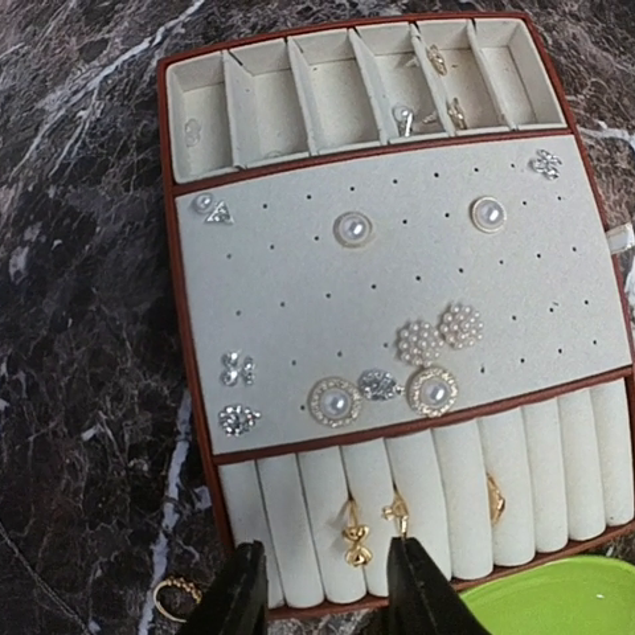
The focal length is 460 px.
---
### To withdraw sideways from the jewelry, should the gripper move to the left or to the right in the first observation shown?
left

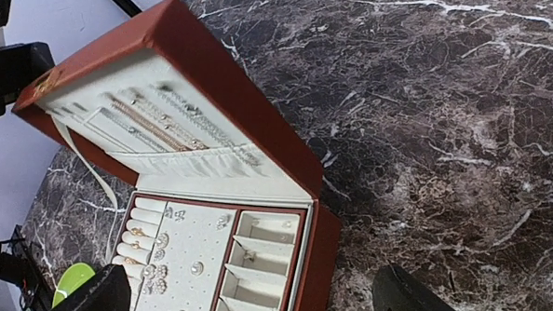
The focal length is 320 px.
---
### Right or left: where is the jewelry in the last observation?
left

